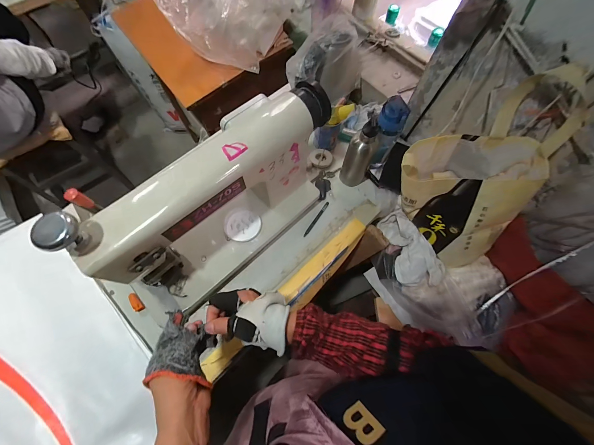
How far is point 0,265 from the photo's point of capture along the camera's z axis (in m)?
0.597

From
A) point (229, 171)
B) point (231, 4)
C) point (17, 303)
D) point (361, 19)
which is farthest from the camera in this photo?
point (361, 19)

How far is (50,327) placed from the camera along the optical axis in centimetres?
55.5

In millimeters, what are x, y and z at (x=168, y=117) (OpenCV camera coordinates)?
(-826, -677, 1624)

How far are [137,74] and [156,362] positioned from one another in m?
1.565

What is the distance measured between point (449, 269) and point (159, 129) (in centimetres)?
184.8

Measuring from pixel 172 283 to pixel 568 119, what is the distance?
865 mm

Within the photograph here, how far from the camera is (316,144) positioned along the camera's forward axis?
2.563 feet

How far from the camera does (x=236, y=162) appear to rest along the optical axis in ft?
1.410

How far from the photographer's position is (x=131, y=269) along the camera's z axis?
41.2 cm

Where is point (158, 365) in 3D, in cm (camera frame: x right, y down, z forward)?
(-18.2, 18.7, 33.1)

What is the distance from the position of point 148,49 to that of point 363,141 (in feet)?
2.901

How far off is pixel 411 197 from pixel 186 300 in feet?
1.878

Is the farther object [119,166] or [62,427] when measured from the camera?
[119,166]

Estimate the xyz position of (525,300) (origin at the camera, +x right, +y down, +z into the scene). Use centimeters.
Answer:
(57.0, 19.4, 62.9)

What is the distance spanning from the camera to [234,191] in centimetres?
46.6

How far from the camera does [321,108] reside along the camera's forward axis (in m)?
0.507

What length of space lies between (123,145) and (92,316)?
1.476 meters

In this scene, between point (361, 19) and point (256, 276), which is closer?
point (256, 276)

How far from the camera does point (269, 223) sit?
2.102 feet

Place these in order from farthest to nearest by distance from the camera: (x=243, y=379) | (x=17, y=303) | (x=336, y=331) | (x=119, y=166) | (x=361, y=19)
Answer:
(x=119, y=166) → (x=243, y=379) → (x=361, y=19) → (x=17, y=303) → (x=336, y=331)

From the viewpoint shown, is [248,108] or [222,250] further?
[222,250]

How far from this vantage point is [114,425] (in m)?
0.514
